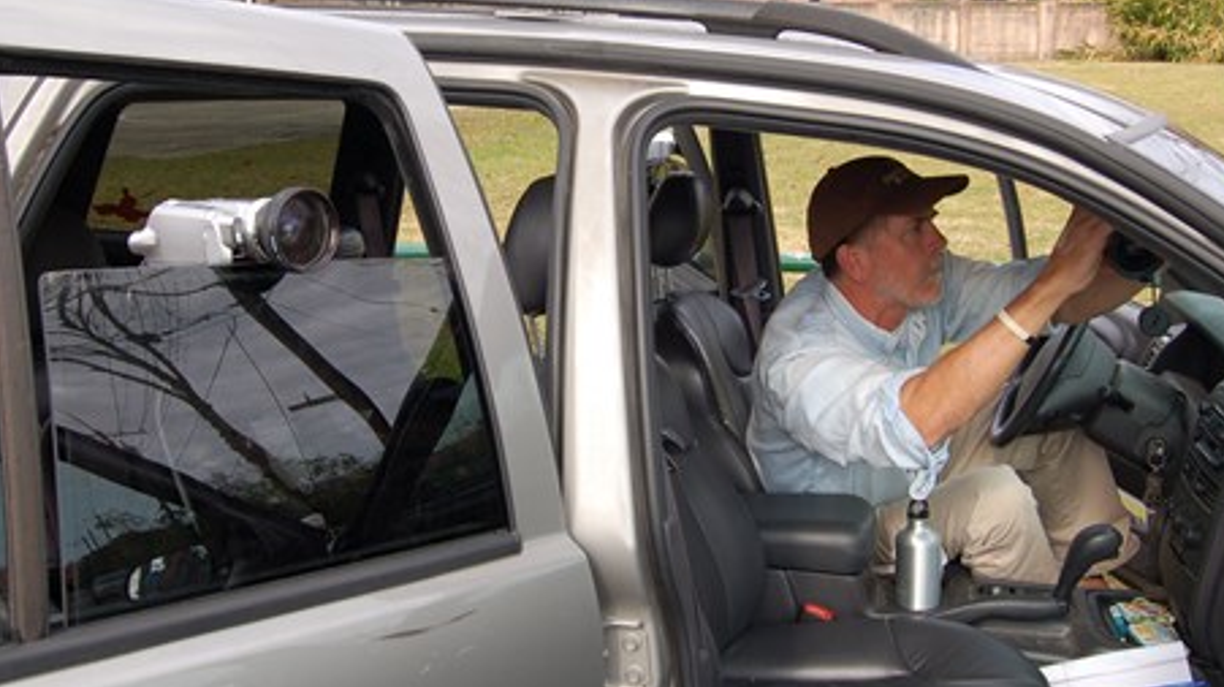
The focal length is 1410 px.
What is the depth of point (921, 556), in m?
3.21
